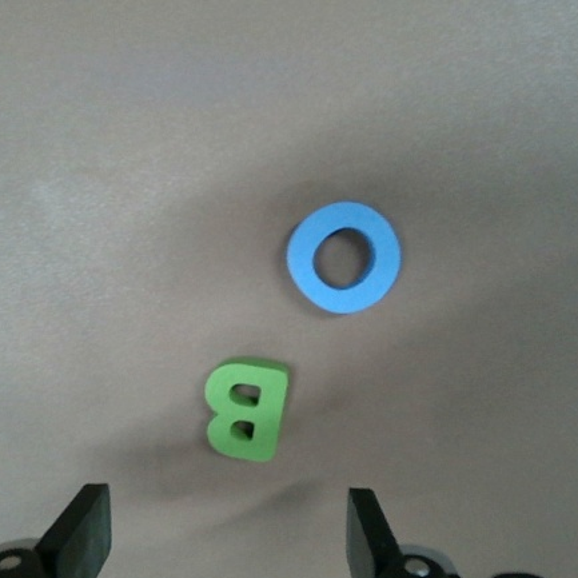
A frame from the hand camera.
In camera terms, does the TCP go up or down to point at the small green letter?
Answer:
Up.
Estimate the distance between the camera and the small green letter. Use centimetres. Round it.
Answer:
Approx. 17 cm.
